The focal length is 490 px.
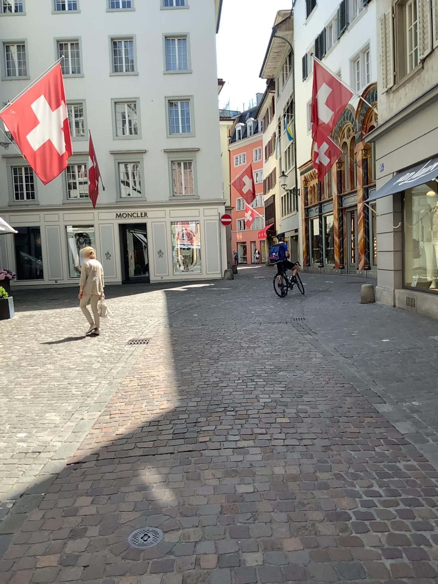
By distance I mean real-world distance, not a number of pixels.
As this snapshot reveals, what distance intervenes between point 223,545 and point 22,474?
164 centimetres

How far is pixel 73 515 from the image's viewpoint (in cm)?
279

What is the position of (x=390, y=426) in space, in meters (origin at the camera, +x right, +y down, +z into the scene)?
(1.38, 1.10, 3.94)

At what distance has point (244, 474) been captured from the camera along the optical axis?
3.15 meters

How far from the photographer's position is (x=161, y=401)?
4707 mm

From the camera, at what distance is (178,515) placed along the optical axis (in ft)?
8.89

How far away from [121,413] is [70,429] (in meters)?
0.49

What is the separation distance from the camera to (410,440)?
366 centimetres

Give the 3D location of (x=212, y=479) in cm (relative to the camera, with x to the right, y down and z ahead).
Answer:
(-5, 121, 310)

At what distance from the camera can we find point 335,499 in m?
2.82

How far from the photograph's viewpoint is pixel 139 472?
10.7 ft

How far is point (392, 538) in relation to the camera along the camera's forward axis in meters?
2.45

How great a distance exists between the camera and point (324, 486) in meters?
2.98

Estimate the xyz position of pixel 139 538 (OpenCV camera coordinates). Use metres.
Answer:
(-0.42, 1.29, 2.52)
